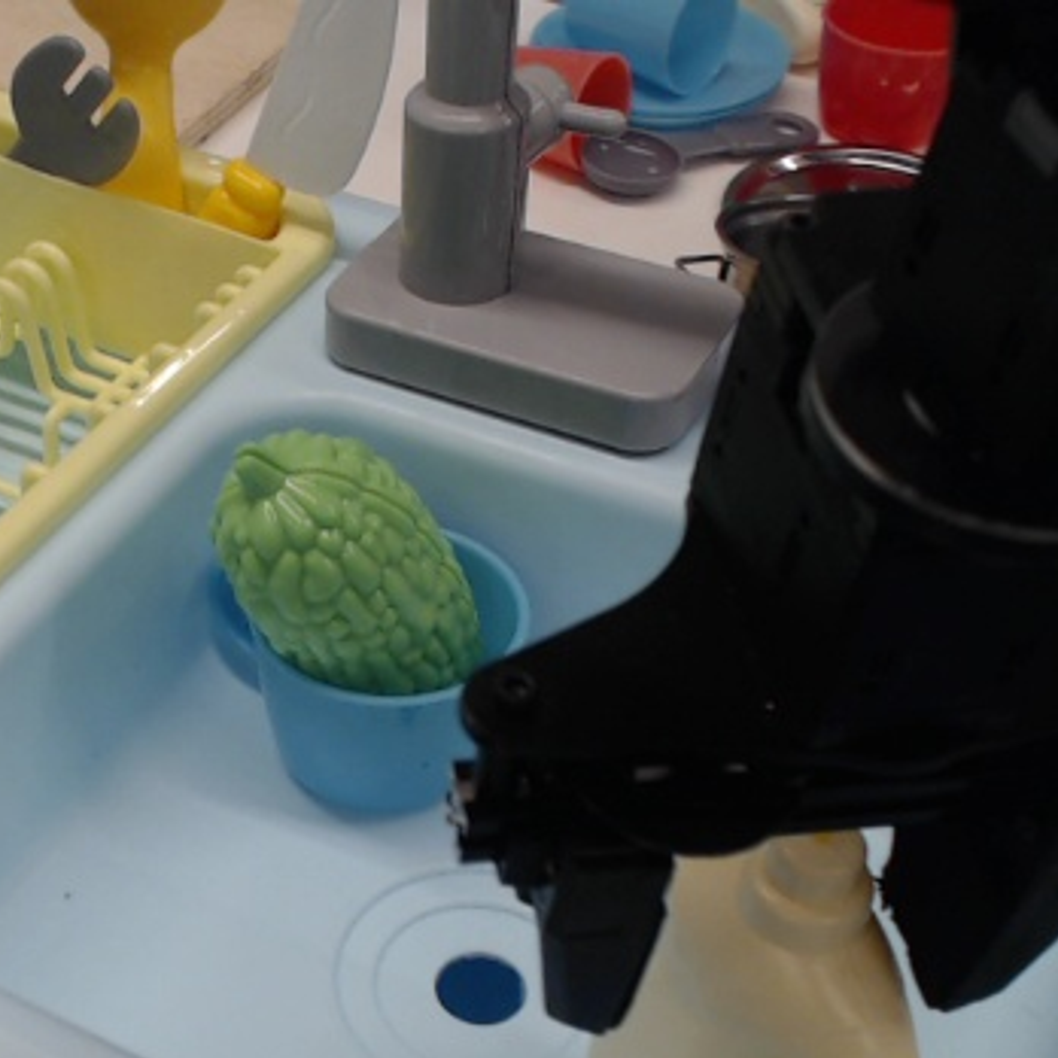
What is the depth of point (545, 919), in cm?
23.6
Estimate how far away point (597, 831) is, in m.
0.22
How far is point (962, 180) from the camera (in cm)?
17.2
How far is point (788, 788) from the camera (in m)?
0.23
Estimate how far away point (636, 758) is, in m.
0.24
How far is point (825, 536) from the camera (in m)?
0.20
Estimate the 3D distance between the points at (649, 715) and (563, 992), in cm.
4.9
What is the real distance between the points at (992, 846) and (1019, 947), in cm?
1.6
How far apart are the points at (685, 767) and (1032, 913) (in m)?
0.06
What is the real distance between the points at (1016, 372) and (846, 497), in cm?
2.8
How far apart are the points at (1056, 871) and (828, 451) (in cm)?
7.5
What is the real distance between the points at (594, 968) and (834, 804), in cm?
3.7
